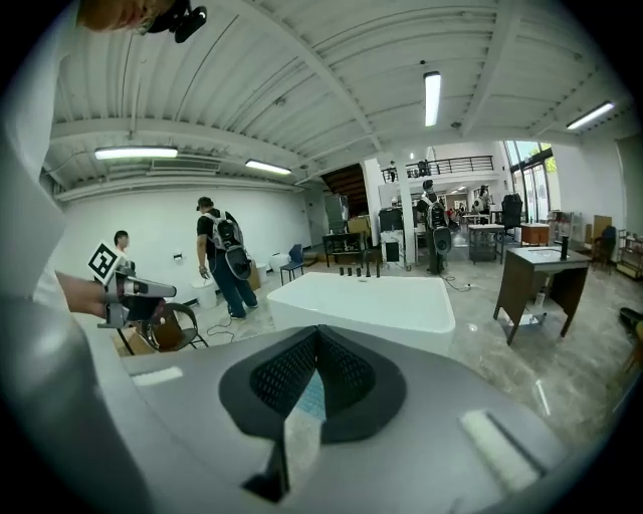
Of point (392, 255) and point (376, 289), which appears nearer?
point (376, 289)

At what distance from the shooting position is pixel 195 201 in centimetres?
279.6

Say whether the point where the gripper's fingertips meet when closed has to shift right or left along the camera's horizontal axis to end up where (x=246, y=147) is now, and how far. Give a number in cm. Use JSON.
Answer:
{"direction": "left", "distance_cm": 121.2}

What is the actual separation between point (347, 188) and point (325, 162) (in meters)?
1.238

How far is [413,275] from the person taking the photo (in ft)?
8.416

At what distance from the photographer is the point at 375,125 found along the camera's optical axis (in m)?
2.250

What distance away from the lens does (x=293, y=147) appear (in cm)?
280.4

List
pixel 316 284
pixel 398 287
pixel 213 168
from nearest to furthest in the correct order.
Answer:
pixel 398 287, pixel 316 284, pixel 213 168

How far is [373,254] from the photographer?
3750 mm

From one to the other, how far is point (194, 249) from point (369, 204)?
4384mm

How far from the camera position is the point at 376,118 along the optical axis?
2026 millimetres

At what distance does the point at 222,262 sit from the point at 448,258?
4503mm

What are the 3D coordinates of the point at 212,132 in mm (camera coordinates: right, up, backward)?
(-1528, 1758, -1565)

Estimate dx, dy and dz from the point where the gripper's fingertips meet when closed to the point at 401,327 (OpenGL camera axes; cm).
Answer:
(45.0, -34.4, -60.3)

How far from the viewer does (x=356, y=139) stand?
2.419m

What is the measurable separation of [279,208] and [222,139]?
3.152 m

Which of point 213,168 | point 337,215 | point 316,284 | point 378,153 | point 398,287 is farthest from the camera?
point 337,215

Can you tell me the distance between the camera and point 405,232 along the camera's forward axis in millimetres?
3138

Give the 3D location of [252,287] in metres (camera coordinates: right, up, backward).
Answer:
(-1.452, -0.747, -3.155)

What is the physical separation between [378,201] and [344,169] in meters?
1.444

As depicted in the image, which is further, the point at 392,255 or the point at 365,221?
the point at 365,221

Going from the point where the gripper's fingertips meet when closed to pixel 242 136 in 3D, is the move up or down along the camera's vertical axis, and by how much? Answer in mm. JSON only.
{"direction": "up", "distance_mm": 2004}

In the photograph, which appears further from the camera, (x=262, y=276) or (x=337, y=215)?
(x=337, y=215)

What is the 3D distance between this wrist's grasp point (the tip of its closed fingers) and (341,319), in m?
0.907

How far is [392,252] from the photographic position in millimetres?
3032

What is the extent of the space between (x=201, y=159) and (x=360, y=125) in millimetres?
2949

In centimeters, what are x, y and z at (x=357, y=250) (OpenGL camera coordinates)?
(103.1, 8.9, -399.5)
